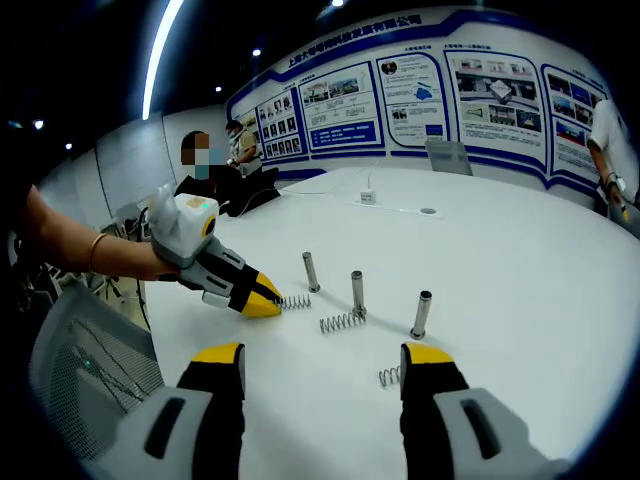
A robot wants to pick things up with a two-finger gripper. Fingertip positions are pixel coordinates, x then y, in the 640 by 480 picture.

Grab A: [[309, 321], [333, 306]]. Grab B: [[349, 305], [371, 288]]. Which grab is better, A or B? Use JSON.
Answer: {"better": "B", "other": "misses"}

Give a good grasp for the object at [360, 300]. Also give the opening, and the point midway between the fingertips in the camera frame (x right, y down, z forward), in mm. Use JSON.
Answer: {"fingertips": [[348, 304], [368, 288]], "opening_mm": 34, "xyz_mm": [39, 54, 226]}

